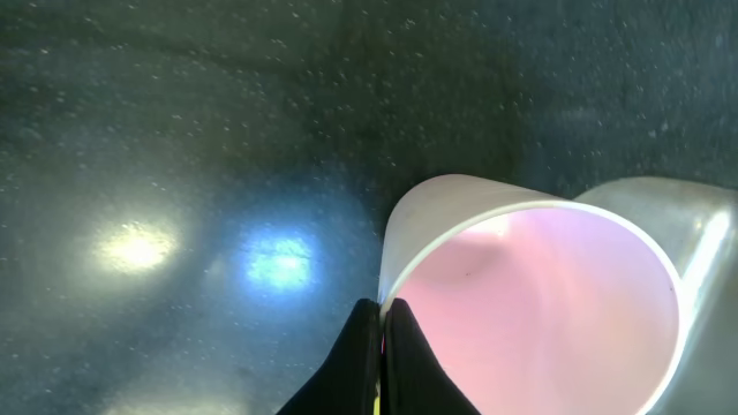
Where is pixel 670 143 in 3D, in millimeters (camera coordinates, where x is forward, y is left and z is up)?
(188, -158, 33)

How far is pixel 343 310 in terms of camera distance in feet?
0.570

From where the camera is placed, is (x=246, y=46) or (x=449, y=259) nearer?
(x=246, y=46)

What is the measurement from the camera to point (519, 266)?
0.428 ft

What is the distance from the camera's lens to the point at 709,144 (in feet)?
0.641

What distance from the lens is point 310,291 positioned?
0.547 ft

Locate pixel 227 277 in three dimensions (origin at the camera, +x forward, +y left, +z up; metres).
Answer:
(0.156, 0.056, -0.029)

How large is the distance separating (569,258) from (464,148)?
0.070 meters

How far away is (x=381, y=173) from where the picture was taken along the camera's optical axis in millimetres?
158

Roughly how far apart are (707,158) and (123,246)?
285 mm

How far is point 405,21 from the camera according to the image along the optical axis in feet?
0.461

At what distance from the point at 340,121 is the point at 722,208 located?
0.227 m

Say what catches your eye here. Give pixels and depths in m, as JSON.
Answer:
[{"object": "pink cup", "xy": [542, 301], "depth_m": 0.120}]

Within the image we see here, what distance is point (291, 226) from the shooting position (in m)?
0.156

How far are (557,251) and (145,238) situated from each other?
14.6cm

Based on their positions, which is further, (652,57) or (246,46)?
(652,57)

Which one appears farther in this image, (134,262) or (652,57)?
(652,57)

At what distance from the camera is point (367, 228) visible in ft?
0.538
